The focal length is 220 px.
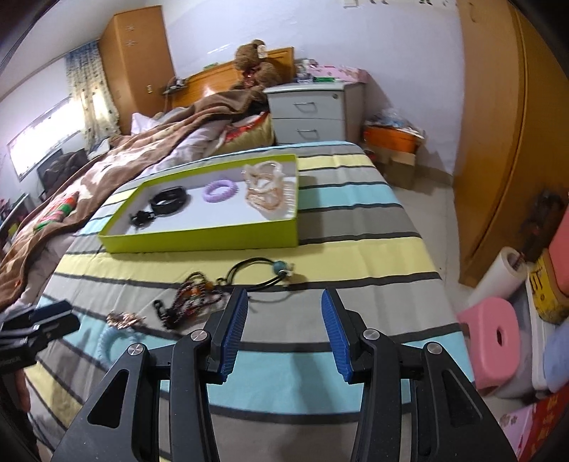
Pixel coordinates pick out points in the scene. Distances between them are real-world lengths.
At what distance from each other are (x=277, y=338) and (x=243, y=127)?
1057mm

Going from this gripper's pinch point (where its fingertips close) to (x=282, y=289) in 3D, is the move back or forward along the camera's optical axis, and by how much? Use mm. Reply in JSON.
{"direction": "forward", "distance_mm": 47}

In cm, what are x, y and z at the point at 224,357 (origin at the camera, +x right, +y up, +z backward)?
(-2.1, -4.3, -6.9)

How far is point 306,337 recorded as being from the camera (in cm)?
14.4

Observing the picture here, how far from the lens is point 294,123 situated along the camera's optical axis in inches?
37.89

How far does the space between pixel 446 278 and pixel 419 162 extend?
83.0cm

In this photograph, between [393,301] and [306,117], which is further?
[306,117]

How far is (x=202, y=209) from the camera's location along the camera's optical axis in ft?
0.914

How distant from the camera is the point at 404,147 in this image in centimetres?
95.4

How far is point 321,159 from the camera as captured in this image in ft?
1.122

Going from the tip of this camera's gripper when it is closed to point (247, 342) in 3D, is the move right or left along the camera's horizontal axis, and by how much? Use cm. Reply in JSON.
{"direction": "left", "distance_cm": 2.7}

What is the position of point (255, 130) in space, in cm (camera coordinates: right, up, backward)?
(-13.5, 54.0, -99.4)

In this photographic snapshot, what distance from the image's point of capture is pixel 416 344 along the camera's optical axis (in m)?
0.121

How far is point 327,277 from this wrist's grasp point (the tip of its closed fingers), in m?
0.061

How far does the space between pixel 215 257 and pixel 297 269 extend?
8.5 centimetres

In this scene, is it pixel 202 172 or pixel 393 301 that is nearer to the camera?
pixel 393 301

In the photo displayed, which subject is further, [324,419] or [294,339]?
[294,339]

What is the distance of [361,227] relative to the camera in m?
0.214

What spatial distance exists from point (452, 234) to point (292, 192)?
948 mm

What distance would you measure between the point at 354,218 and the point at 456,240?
905mm

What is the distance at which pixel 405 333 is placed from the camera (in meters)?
0.129

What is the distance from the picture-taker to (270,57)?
1063 mm

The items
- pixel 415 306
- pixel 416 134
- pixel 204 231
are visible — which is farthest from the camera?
pixel 416 134

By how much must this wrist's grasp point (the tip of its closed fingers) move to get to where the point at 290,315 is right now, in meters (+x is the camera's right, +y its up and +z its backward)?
(0.005, -0.021, -0.028)

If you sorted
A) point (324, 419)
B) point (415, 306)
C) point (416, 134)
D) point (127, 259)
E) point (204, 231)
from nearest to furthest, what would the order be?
point (324, 419)
point (415, 306)
point (204, 231)
point (127, 259)
point (416, 134)

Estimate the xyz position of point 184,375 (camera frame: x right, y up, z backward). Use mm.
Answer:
(-31, -43, -54)

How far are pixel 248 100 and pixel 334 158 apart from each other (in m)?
0.978
